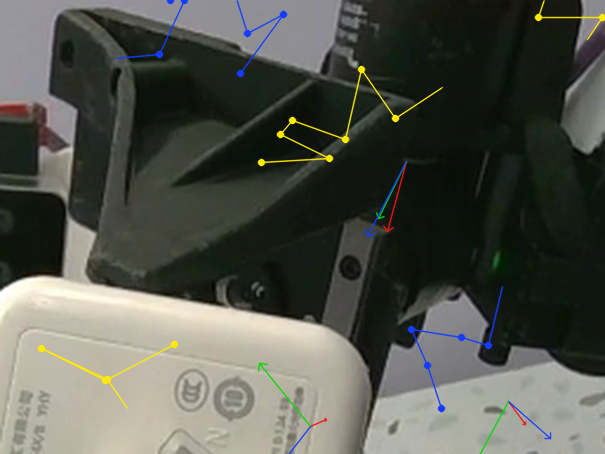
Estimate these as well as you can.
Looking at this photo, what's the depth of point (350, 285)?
22.1 centimetres
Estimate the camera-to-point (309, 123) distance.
20.1 centimetres
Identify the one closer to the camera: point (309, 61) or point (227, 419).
Point (227, 419)
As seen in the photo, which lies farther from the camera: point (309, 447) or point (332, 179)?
Point (332, 179)
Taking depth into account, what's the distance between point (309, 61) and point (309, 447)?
58.1 centimetres
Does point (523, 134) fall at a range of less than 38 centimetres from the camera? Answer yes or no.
Yes
